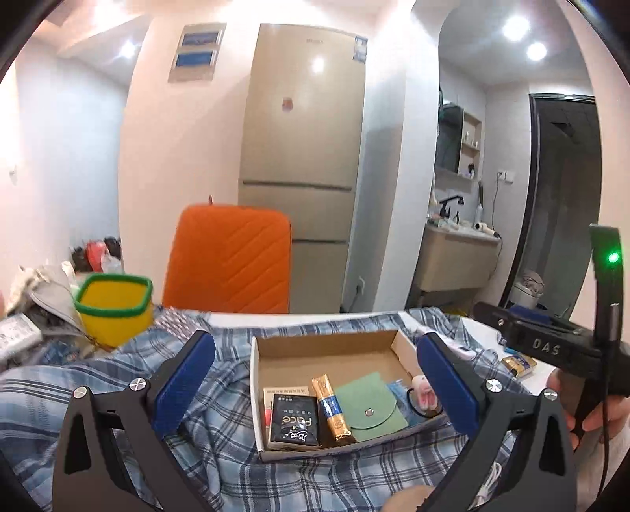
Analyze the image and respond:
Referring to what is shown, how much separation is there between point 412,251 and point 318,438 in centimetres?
127.9

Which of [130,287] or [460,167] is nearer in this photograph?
[130,287]

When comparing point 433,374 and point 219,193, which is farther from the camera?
point 219,193

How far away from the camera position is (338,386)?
304 mm

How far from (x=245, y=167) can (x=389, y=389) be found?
92.4 centimetres

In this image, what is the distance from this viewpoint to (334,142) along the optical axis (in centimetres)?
94.7

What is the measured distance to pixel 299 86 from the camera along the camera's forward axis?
0.824m

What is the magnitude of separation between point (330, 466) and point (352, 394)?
0.104m

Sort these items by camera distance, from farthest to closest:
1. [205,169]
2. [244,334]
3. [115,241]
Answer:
[115,241]
[205,169]
[244,334]

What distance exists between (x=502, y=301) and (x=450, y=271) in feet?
2.496

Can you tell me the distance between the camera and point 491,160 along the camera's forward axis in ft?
5.197

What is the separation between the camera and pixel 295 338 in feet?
1.128

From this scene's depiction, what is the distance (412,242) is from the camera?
1.290 m

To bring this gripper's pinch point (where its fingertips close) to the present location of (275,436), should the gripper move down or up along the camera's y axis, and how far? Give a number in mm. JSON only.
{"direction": "down", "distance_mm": 126}

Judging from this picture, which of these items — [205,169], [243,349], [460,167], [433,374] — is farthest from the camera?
[460,167]

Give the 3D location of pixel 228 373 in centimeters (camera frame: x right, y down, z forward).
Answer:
(-11.3, 14.8, 28.5)

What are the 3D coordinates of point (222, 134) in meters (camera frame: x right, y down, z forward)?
(-0.555, -0.777, 1.247)

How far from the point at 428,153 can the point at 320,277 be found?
89.8 cm

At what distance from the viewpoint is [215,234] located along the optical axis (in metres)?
0.606

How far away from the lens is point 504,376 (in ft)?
0.864

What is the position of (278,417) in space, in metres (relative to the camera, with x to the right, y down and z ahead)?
(-0.034, 0.152, 0.202)

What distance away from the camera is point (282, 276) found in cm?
59.2

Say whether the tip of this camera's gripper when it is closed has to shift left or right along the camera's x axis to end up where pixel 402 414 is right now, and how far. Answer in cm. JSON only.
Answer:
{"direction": "right", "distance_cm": 10.6}

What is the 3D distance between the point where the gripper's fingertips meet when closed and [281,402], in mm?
146

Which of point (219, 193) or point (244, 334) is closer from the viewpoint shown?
point (244, 334)

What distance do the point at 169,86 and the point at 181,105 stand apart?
194mm

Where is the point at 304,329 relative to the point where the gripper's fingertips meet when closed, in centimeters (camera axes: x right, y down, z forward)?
(-1.6, 8.7, 29.9)
